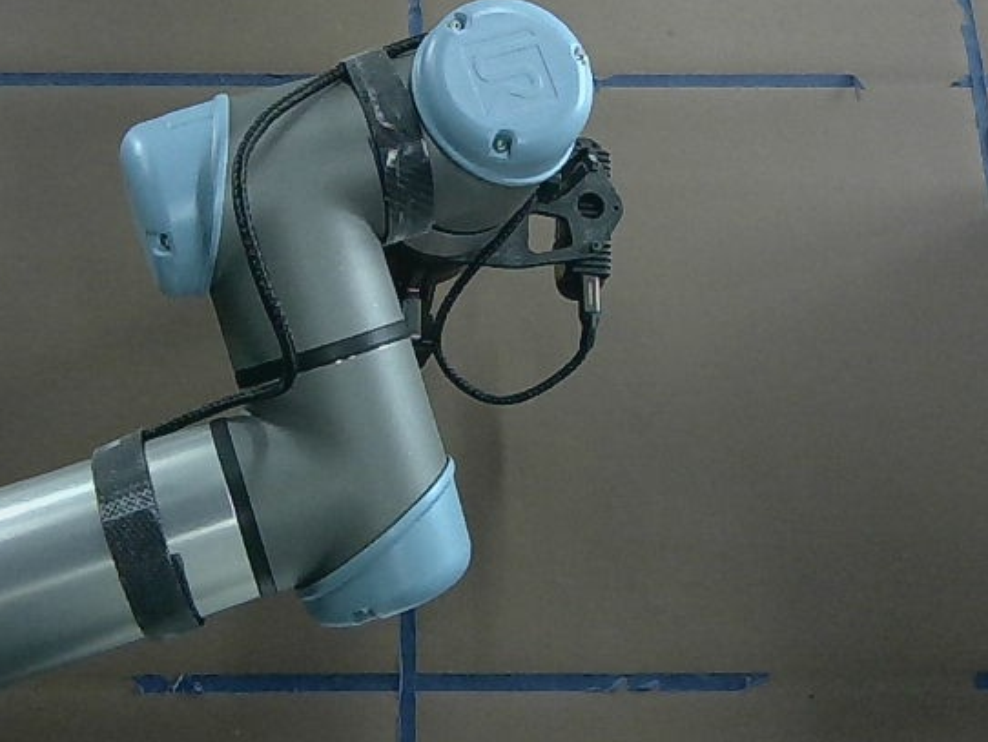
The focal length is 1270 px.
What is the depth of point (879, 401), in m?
0.822
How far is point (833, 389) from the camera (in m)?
0.823
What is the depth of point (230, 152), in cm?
50.2
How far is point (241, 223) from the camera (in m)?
0.505
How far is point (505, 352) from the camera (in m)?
0.828
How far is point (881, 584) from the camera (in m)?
0.782
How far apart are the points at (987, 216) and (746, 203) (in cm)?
16.3
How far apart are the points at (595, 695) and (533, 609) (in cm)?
6.0
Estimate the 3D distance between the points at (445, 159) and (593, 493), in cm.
34.4
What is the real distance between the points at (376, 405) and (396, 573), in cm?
6.6
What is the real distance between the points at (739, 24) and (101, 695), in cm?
61.8
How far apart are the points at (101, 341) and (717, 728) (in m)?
0.450
